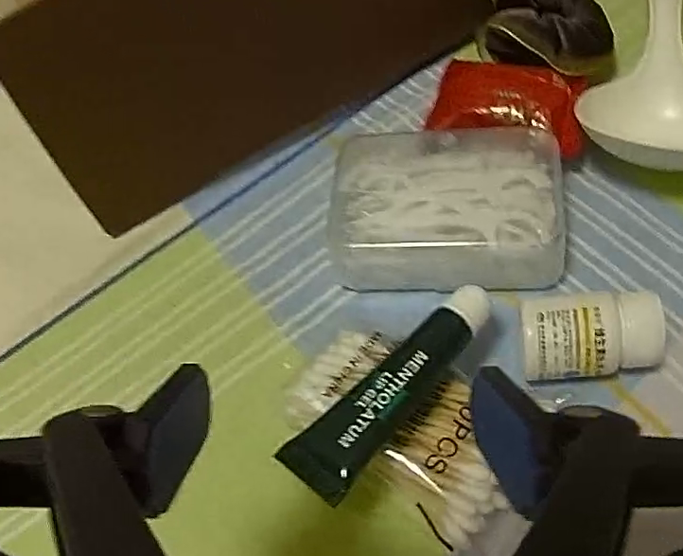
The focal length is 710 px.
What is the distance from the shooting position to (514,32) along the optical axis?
0.272 metres

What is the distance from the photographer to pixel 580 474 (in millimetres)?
83

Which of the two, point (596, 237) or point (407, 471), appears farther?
point (596, 237)

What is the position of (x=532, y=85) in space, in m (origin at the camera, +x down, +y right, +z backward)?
(-0.077, 0.078, -0.273)

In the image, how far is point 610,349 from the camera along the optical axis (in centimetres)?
21.2

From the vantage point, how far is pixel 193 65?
0.253 meters

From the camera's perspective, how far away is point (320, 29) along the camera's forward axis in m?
0.271

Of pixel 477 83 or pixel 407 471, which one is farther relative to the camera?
pixel 477 83

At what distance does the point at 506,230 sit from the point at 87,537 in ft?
0.643

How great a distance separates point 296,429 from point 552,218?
0.116 meters

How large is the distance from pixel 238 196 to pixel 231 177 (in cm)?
1.1

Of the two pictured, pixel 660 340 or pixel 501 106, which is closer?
pixel 660 340

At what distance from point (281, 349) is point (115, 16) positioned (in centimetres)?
13.3

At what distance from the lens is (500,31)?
0.917 feet

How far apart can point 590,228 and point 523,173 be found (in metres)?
0.037

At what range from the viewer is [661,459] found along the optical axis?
86mm

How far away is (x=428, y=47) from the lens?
0.312 m

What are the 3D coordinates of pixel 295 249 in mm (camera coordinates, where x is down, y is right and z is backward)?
(-11, -18, -281)

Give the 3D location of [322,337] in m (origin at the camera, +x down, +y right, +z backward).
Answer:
(0.022, -0.007, -0.259)

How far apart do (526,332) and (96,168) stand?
0.565 feet

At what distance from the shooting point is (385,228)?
9.80 inches
